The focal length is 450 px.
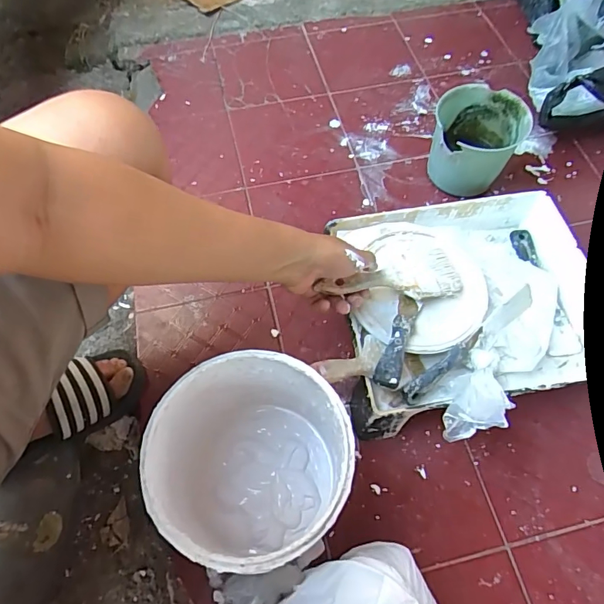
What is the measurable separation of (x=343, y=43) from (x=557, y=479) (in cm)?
93.9

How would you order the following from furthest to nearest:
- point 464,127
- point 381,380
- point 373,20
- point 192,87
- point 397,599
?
1. point 373,20
2. point 192,87
3. point 464,127
4. point 381,380
5. point 397,599

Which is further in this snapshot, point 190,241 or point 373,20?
point 373,20

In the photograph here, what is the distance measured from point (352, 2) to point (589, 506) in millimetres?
1111

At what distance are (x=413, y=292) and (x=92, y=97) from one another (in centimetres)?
40.5

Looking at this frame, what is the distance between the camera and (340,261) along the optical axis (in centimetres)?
48.4

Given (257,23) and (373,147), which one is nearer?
(373,147)

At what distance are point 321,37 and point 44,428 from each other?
3.133ft

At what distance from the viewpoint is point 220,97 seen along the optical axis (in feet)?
3.01

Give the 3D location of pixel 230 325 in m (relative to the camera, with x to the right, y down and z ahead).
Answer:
(-0.105, 0.035, 0.663)

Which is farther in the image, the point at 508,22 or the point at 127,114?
the point at 508,22

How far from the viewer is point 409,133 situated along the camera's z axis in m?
0.86

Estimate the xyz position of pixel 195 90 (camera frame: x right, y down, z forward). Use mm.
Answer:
(-221, -440, 935)

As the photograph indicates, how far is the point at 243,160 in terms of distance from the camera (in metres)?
0.82

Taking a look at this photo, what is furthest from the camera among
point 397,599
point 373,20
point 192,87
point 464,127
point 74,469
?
point 373,20

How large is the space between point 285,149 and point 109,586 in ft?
2.35

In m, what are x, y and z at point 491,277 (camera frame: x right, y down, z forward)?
(0.272, -0.035, 0.648)

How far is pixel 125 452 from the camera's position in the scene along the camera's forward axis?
24.27 inches

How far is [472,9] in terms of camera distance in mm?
1053

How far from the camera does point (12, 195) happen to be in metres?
0.28

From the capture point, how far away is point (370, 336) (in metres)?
0.57

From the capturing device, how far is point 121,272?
0.34 m

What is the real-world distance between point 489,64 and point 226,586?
3.490 ft
